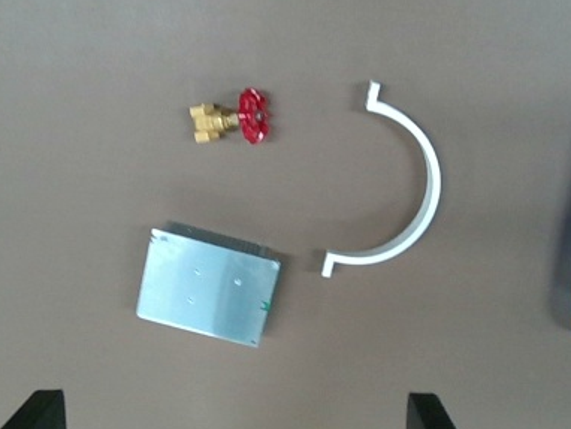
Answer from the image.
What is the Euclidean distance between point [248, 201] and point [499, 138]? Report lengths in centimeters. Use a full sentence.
The straight-line distance between point [248, 201] and point [499, 138] is 25.6 cm.
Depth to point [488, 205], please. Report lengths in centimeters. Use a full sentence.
The camera is separated from point [488, 205] by 58.7 cm.
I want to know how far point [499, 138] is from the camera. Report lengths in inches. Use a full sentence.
The distance from the camera to point [499, 138] is 22.4 in.
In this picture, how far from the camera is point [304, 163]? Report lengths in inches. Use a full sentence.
The distance from the camera to point [304, 163] is 22.9 in.
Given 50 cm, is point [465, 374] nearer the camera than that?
no
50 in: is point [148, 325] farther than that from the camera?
no
